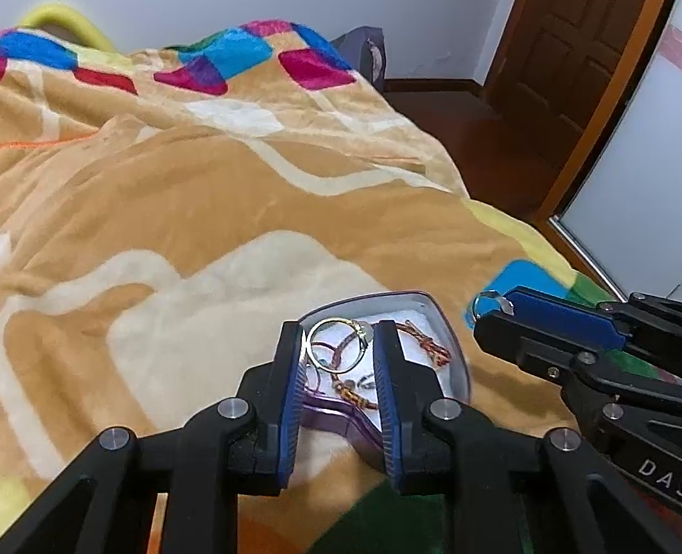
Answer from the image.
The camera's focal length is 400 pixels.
**Question:** Can you see whether the point at [655, 382] or the point at [155, 31] is farther from the camera?
(a) the point at [155, 31]
(b) the point at [655, 382]
**Answer:** (a)

**Question:** Where along the depth axis is the point at [419, 248], counting from the camera?
(a) 17 cm
(b) 50 cm
(c) 10 cm
(d) 29 cm
**Answer:** (d)

**Question:** What's the distance to the point at [510, 51] from the camera position?
(a) 329 cm
(b) 172 cm
**Answer:** (b)

**Question:** Tell me if the point at [404, 246] is beyond 12 cm from the camera.
(a) No
(b) Yes
**Answer:** (b)

**Question:** Does the point at [111, 407] lie farther from the camera than the point at [602, 22]?
(a) Yes
(b) No
**Answer:** (b)

**Question:** How far from the point at [111, 407] is the point at [655, 382]?
(a) 7 cm
(b) 24 cm
(c) 13 cm
**Answer:** (b)

